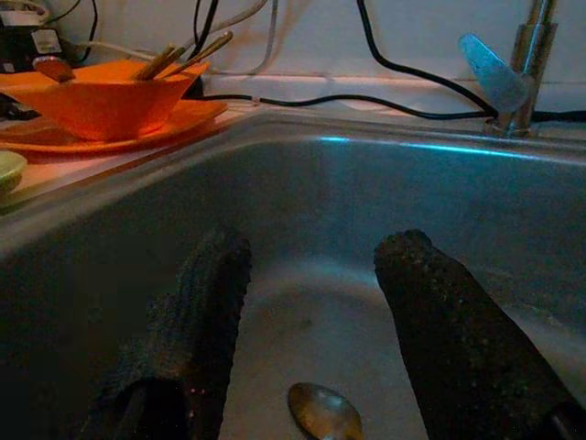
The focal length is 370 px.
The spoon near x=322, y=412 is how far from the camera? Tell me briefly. It's about 29 centimetres away.
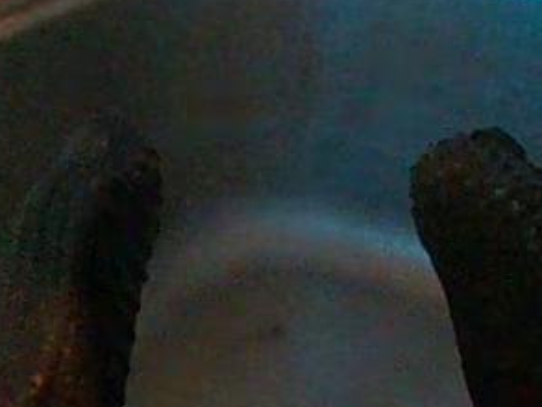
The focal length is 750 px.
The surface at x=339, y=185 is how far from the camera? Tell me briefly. It's about 40 centimetres away.
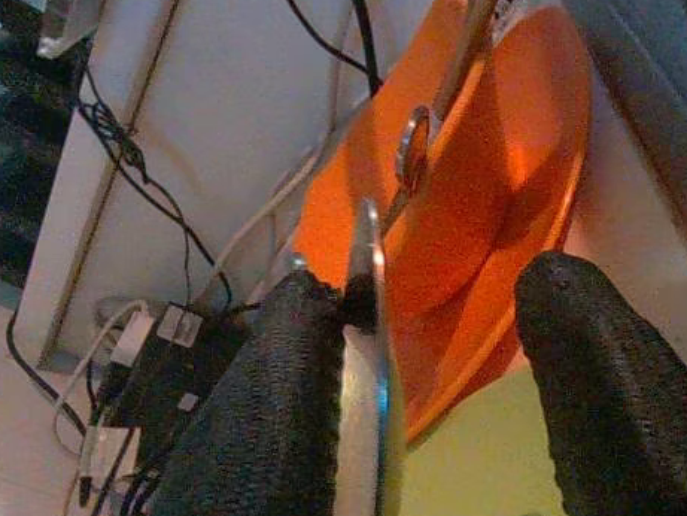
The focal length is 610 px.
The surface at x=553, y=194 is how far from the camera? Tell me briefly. It's about 22 centimetres away.
